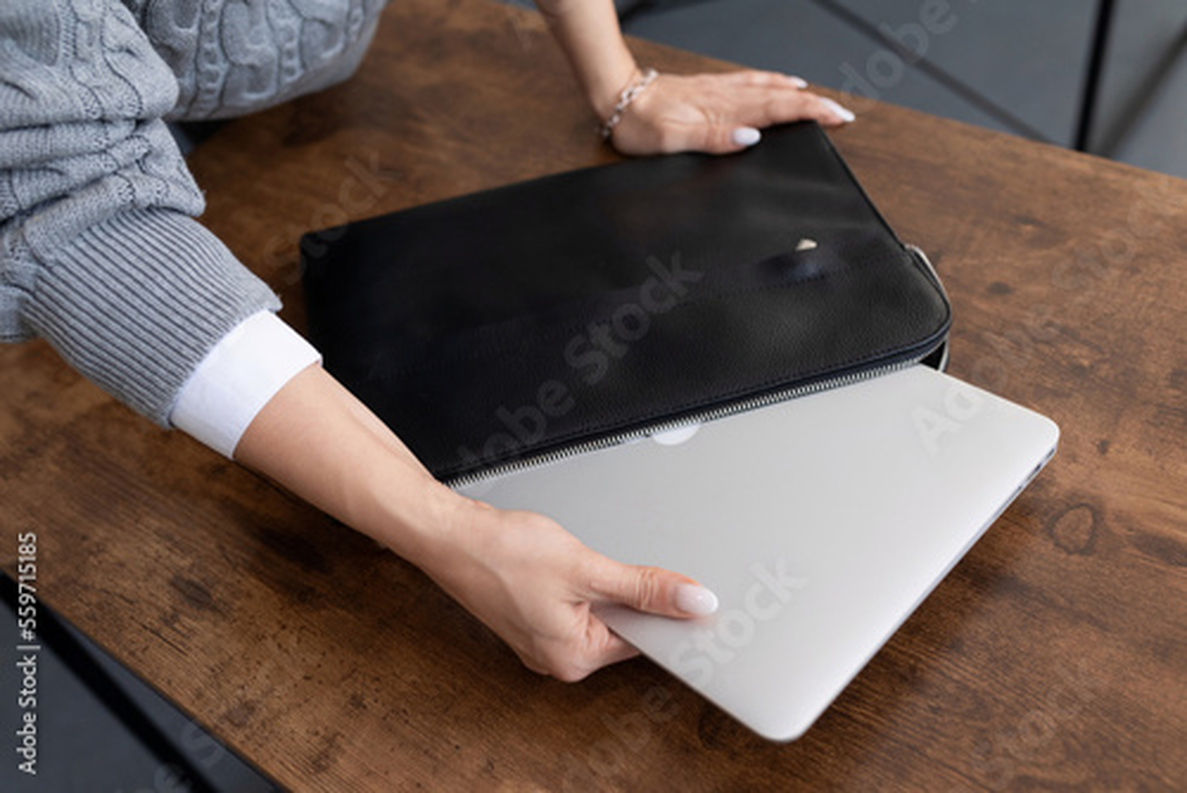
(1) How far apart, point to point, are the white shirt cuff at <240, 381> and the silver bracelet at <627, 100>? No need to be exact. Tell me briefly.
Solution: Around 370mm.
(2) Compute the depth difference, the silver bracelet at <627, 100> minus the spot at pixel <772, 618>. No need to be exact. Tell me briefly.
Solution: Looks like 302mm.
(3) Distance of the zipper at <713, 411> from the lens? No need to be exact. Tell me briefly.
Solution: 847mm from the camera.
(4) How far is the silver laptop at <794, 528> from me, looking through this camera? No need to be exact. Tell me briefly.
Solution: That's 792mm.
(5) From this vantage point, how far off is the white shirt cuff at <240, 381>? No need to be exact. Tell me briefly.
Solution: It's about 819mm away.
